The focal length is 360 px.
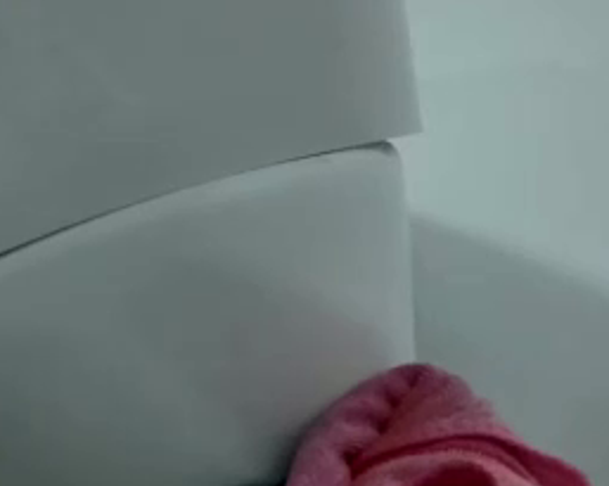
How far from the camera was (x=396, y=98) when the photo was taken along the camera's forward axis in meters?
0.087

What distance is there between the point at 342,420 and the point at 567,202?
0.188 metres

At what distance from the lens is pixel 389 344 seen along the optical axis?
0.347ft

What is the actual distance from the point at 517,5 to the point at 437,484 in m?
0.239

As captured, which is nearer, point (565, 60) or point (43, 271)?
point (43, 271)

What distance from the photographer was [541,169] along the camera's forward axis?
0.641 ft

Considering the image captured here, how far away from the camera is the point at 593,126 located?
15.9cm

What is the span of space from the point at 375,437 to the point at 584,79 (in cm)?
20.3

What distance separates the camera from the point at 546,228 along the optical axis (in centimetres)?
20.1

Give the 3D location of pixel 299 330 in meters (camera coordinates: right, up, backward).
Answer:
(-0.002, -0.024, -0.098)

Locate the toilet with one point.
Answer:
[124, 193]

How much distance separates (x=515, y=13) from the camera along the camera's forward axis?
0.178 metres

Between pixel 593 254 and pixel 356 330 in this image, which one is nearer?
pixel 356 330

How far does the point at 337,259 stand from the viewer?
8.7 centimetres

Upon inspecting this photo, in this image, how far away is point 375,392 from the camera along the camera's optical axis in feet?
0.323

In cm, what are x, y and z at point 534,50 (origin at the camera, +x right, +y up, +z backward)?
(12.6, 11.5, -17.6)
